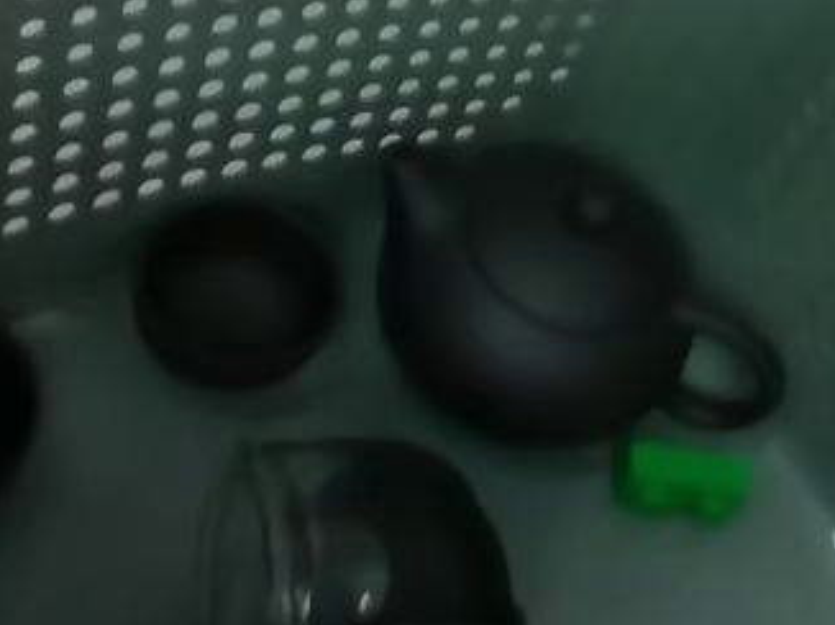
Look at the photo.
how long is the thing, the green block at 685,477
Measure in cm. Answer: Best guess, 3.5 centimeters.
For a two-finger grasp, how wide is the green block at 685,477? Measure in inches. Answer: Looks like 0.7 inches.
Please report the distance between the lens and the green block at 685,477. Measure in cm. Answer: About 38.8 centimeters.
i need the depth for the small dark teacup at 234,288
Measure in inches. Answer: 14.3 inches or so.
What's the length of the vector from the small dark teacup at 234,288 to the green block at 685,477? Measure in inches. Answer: I get 4.7 inches.
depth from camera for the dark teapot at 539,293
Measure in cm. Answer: Close to 35.7 centimeters.
